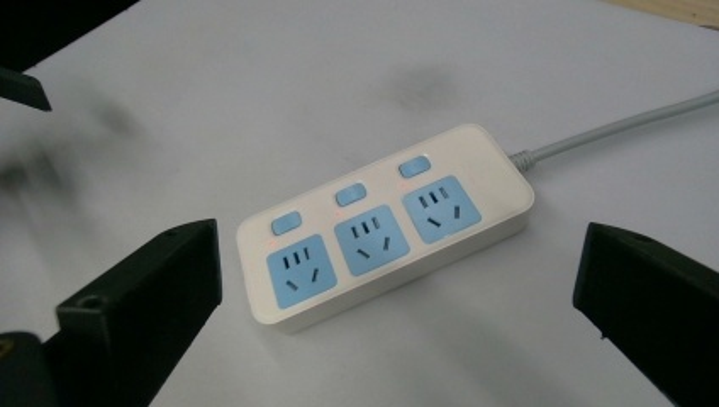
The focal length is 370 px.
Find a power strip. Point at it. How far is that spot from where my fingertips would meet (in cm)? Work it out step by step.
Where the fingertips would meet: at (388, 224), depth ≈ 11.2 cm
Power strip: at (333, 248), depth ≈ 20.5 cm
Ahead = object depth - fingertip depth = 20.5 - 11.2 = 9.3 cm
Right of the fingertips ≈ -2.3 cm
Down from the fingertips ≈ 1.9 cm
Total distance = √(ahead² + right² + down²) = √(9.3² + (-2.3)² + 1.9²) = 9.8 cm
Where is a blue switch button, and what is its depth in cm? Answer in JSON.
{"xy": [289, 223], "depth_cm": 21.9}
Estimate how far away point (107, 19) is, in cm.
50.8
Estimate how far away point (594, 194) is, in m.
0.219
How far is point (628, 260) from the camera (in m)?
0.077
